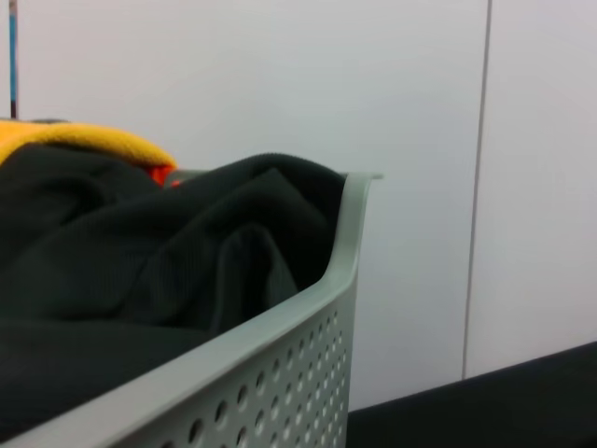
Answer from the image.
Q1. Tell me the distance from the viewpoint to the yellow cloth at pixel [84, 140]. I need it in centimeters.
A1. Somewhere near 29.5 cm.

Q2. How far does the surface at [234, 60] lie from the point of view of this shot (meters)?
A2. I'd say 0.453 m.

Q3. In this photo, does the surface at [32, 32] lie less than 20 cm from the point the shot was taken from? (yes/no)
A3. no

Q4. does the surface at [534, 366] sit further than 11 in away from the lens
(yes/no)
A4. yes

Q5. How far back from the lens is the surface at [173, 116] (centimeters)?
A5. Its depth is about 43.8 cm.

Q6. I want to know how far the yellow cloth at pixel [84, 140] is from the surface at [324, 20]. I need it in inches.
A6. Just about 10.2 in.

